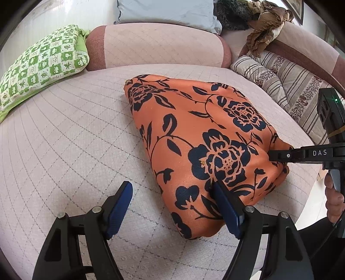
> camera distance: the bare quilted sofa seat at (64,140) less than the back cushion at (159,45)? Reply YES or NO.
YES.
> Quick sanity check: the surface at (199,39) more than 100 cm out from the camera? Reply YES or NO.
NO.
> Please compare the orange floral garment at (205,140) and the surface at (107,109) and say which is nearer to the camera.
orange floral garment at (205,140)
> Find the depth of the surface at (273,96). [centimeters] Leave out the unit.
45
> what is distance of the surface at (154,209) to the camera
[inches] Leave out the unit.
5
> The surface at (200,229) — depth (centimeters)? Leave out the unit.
9
